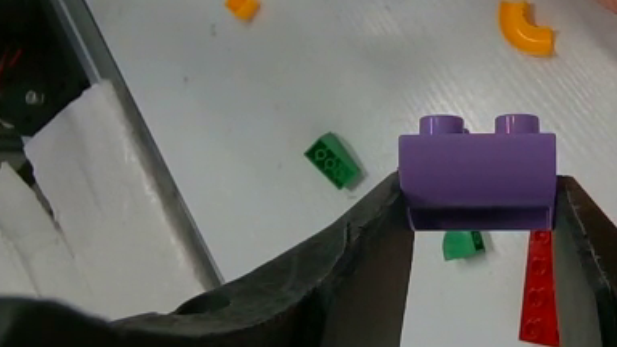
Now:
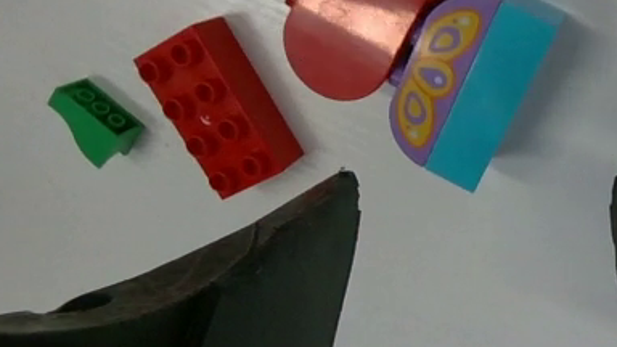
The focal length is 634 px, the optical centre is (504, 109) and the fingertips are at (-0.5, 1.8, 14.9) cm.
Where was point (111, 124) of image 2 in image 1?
[475, 239]
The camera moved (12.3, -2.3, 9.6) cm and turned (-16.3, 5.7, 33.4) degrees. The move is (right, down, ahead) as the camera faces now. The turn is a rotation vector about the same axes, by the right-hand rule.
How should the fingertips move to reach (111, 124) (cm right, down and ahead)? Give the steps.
Match in image 1: (475, 239)
Lens distortion: small
Without the rotation = (475, 239) rotated by (16.3, -5.7, -33.4) degrees = (440, 79)
Disparity in x = 440 - 111 = 329 px
Pixels from centre = 440 - 504 = -64 px
Depth = (focal length × move right - pixels from centre × move ahead) / disparity = (634 × 12.3 - (-64) × 9.6) / 329 = (7798.2 - (-614.4)) / 329 = 8412.6 / 329 = 25.6 cm
Right of the camera ≈ -16.1 cm
Down from the camera ≈ 0.6 cm
Offset = (right, down, depth) - fingertips = (-16.1, 0.6, 25.6) - (-0.5, 1.8, 14.9) = (-15.6, -1.2, 10.7) cm
Between the fingers? no
